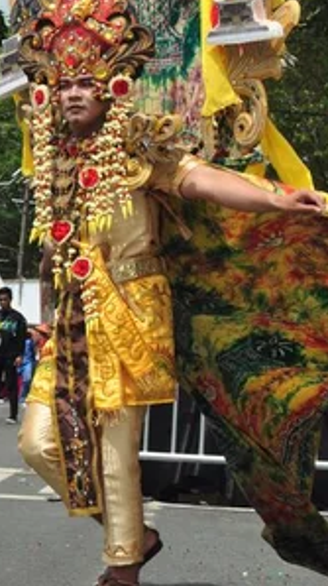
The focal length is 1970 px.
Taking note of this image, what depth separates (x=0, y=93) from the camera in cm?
881

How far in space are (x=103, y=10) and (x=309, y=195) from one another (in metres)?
1.16

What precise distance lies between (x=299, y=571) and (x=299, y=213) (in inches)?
107

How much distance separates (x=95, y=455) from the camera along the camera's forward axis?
7800 millimetres

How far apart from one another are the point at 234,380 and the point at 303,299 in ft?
1.72

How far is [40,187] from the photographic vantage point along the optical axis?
25.5 ft

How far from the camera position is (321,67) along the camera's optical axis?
3179 centimetres

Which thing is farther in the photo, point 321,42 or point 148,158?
point 321,42

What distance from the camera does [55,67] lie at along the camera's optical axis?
25.3 ft

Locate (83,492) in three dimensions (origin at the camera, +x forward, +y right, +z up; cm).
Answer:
(780, -32, -78)

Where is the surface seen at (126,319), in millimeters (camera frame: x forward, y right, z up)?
(7758, -147, -104)

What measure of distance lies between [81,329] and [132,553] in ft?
2.94

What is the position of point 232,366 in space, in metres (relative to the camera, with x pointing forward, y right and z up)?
(8.23, 0.29, -0.31)

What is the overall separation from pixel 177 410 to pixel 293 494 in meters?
4.82

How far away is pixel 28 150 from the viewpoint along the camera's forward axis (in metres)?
8.52

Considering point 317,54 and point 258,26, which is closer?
point 258,26

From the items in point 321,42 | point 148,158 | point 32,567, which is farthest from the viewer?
point 321,42

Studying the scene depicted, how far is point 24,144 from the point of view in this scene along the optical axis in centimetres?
854

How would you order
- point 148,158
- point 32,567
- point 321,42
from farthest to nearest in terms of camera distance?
point 321,42 > point 32,567 > point 148,158

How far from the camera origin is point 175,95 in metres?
8.78

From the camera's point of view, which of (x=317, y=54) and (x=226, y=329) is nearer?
(x=226, y=329)

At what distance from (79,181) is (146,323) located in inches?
24.6

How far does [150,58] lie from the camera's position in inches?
303
